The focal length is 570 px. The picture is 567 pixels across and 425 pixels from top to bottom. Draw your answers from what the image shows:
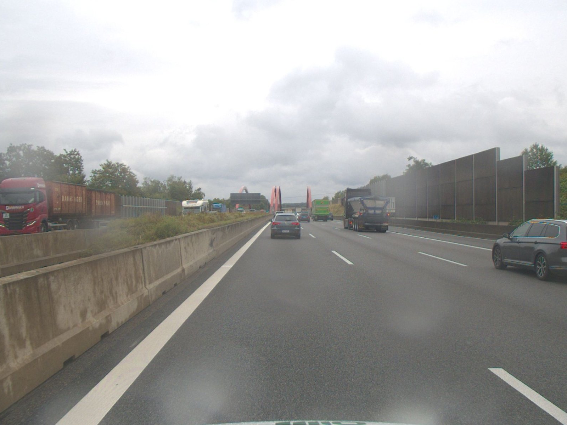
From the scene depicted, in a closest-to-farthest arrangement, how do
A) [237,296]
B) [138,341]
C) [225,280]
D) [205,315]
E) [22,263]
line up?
[138,341] < [205,315] < [237,296] < [225,280] < [22,263]

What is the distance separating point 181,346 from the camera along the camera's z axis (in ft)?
21.5

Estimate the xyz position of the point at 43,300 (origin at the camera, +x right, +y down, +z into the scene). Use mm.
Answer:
(-2179, 764, 5237)

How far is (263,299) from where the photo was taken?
10128 mm

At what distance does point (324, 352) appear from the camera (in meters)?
6.39

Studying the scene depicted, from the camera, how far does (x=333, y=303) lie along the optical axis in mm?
9669

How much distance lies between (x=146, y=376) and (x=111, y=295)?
204cm

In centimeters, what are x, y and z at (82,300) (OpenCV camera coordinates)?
(-216, 90, 617)

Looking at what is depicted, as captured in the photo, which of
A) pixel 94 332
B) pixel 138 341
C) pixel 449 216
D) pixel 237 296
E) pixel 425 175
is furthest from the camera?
pixel 425 175

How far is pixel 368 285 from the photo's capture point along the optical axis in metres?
12.1

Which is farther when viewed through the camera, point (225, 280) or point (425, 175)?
point (425, 175)

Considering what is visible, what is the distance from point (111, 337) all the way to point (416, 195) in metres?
63.1

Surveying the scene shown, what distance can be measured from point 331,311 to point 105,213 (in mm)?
45658

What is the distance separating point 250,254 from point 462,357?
14889 mm

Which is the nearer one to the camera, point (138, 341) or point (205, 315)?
point (138, 341)

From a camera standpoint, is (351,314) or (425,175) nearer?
(351,314)

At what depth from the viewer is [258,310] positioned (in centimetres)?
900

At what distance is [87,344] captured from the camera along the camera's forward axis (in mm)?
6088

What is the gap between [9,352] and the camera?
4509mm

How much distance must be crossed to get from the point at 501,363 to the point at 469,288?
596 centimetres

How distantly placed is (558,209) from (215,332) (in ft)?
103

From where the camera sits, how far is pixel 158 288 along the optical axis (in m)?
9.82

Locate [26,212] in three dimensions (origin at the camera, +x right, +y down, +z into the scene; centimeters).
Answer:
(-1688, 1, 3781)
